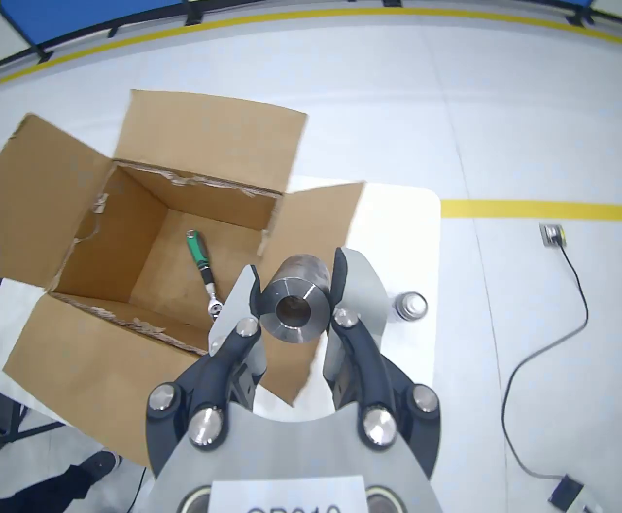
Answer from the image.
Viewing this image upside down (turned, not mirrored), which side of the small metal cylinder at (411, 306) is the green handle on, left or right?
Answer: right
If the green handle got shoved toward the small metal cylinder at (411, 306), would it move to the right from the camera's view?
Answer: yes
